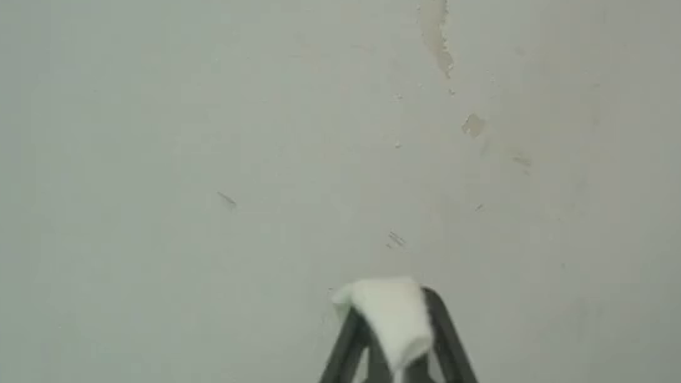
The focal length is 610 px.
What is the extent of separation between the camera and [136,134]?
405 mm

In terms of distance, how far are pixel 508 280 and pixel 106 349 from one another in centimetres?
29.5

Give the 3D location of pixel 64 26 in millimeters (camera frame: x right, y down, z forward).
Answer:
(-158, -94, 386)

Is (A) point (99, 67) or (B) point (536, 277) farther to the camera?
(B) point (536, 277)

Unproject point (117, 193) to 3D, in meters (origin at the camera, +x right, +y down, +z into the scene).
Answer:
(-0.140, 0.003, 0.411)

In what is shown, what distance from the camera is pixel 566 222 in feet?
1.50

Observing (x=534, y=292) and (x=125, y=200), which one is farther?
(x=534, y=292)

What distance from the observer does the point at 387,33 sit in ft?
1.34

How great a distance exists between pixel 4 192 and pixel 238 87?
157mm

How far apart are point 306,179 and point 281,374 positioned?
15.0 centimetres

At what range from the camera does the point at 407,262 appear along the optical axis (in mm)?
447

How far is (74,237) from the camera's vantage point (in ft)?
1.36

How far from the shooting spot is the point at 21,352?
427 millimetres

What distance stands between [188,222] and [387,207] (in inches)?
5.27

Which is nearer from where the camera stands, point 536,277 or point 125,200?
point 125,200

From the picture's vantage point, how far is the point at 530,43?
42.2 cm

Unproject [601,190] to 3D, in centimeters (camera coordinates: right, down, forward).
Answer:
(20.2, -0.2, 45.5)

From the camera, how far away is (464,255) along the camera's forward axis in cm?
45.2

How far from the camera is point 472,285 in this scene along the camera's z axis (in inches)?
18.04

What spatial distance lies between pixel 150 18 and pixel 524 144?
0.846 feet

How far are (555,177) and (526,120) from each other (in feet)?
0.17
